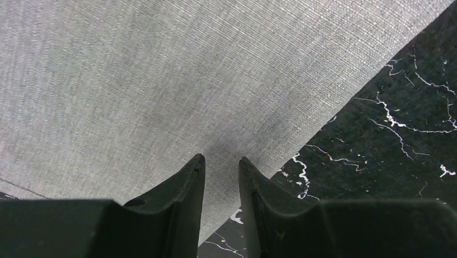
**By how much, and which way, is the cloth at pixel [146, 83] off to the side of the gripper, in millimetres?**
From here, 42 millimetres left.

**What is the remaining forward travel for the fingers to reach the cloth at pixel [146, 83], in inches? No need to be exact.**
Looks like 1 inch.

